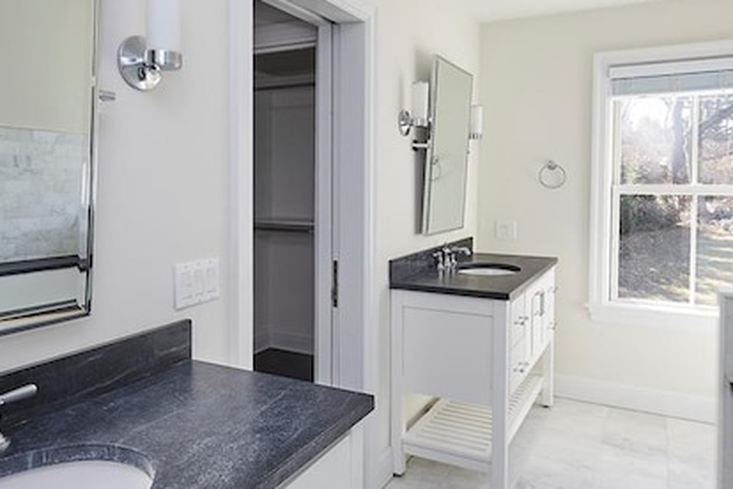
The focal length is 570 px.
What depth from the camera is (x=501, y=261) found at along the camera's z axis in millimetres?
3313

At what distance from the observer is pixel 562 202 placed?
3.60 metres

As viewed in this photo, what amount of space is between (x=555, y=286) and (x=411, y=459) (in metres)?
1.43

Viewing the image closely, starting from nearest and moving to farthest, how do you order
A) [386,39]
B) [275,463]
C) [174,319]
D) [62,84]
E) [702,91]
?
[275,463] → [62,84] → [174,319] → [386,39] → [702,91]

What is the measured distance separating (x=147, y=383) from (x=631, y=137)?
3.17 metres

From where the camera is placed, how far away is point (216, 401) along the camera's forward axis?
48.2 inches

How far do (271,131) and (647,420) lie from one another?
3.22 metres

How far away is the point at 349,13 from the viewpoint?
218 cm

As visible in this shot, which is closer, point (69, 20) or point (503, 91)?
point (69, 20)

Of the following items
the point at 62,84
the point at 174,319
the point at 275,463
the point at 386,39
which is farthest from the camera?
the point at 386,39

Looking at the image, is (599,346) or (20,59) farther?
(599,346)

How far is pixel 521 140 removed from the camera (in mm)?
3668

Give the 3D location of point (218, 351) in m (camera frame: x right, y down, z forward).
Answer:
(-0.41, 0.29, 1.62)

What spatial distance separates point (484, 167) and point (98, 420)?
10.2 ft

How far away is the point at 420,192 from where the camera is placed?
9.45ft

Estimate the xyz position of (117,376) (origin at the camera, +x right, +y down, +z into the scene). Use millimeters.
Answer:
(-552, 289, 1295)

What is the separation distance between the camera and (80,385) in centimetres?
121

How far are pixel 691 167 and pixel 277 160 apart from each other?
2868 millimetres

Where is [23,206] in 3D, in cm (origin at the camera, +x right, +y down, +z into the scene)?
(-66, -8, 110)

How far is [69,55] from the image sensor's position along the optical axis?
3.75 feet

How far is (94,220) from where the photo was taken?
4.06 feet

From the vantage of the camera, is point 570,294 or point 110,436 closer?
point 110,436

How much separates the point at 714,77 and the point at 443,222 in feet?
5.65
